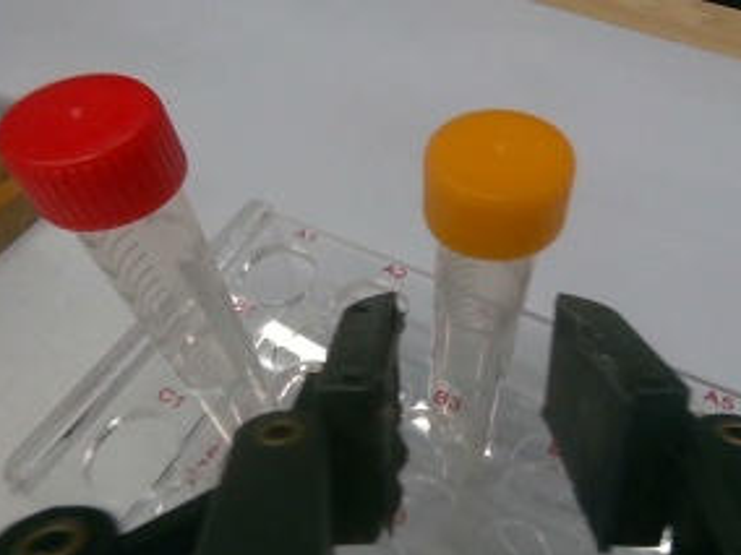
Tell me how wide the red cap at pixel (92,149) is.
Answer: 0.019 meters
